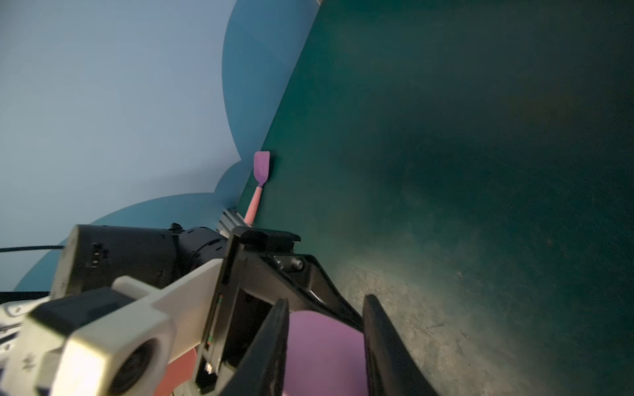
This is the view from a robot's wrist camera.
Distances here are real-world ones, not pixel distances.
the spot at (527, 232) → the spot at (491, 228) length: 39 millimetres
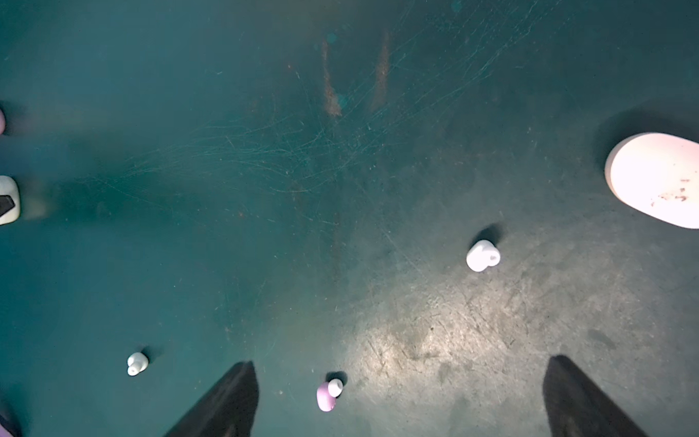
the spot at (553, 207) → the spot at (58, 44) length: 535 millimetres
